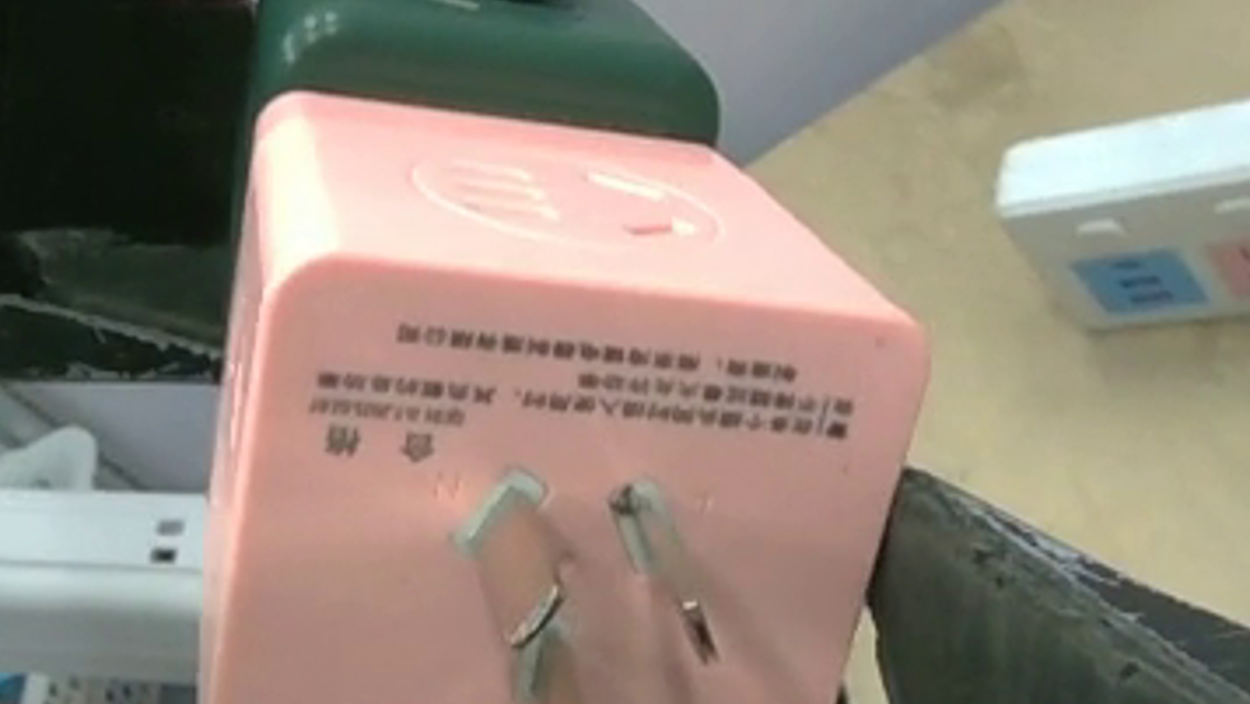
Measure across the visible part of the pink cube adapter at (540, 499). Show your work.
Physical span ≈ 6.0 cm
Opposite edges: (218, 457), (878, 543)
Span in the image = √((878 − 218)² + (543 − 457)²) = 666 px
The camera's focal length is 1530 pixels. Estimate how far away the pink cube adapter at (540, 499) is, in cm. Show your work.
Distance from the camera = focal length × physical span / span in the image = 1530 × 6.0 / 666 = 13.8 cm
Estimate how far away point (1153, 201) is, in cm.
46.3
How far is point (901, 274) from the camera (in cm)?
61.5
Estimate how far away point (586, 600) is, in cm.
13.8
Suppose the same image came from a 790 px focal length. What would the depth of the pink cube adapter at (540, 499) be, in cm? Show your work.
Distance from the camera = focal length × physical span / span in the image = 790 × 6.0 / 666 = 7.1 cm
